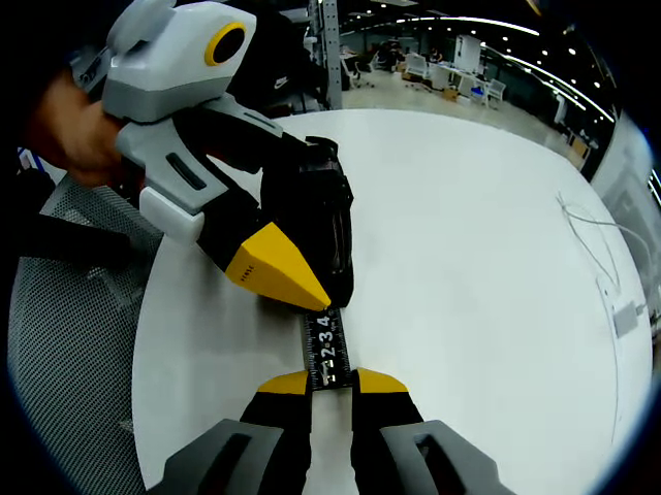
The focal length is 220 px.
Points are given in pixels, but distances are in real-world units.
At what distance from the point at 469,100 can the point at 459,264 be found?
4.01 m

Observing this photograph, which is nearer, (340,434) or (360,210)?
(340,434)

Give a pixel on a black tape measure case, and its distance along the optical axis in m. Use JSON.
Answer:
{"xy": [320, 211], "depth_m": 0.107}

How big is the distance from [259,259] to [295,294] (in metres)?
0.03

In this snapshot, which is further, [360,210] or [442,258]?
[360,210]

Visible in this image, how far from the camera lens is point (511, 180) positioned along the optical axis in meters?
0.24

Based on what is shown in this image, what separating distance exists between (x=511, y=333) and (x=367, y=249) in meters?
0.14

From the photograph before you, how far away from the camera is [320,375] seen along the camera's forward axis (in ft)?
0.34

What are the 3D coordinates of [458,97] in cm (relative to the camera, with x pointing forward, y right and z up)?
(232.2, 199.2, 265.5)

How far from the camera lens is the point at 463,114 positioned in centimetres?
206.6

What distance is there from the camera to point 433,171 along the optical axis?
0.23 meters

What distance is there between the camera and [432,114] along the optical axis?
0.37m

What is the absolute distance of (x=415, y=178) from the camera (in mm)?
225

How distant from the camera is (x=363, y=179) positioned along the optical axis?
0.22 m

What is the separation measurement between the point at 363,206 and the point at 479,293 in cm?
13.0

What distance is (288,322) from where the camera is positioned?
14.8cm

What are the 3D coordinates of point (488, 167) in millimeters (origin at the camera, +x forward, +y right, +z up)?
(252, 237, 147)

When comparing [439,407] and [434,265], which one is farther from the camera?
[434,265]
